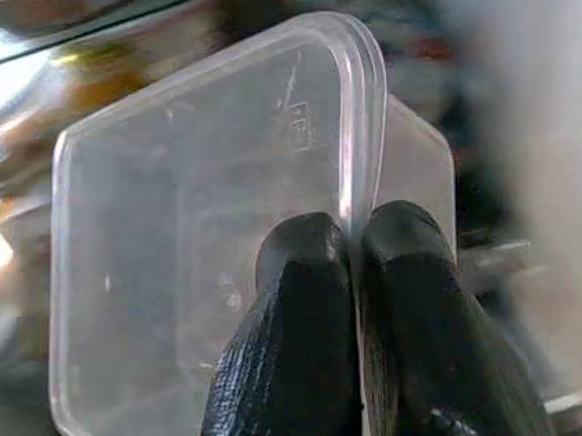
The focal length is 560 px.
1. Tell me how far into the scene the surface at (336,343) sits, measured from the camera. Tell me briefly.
6.4 centimeters from the camera.
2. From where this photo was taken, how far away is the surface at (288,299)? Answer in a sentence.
It's 6.9 centimeters away.
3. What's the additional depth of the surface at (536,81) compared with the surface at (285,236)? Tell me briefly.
Looks like 27.0 centimeters.
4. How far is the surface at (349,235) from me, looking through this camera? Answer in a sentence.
It's roughly 9.6 centimeters from the lens.
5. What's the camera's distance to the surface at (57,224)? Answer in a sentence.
The surface at (57,224) sits about 19.6 centimeters away.
